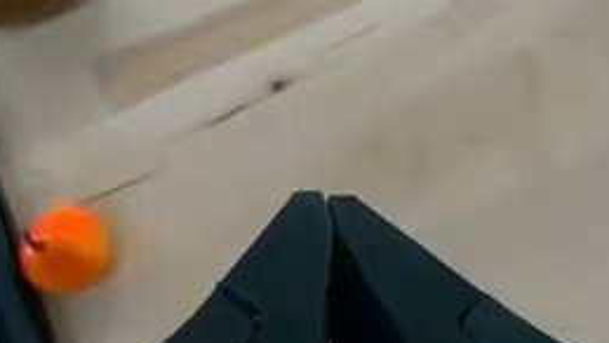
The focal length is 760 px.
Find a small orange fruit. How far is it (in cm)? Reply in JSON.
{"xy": [64, 247], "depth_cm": 26.6}
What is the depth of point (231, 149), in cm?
29.3
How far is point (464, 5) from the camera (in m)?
0.295
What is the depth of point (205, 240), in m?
0.286
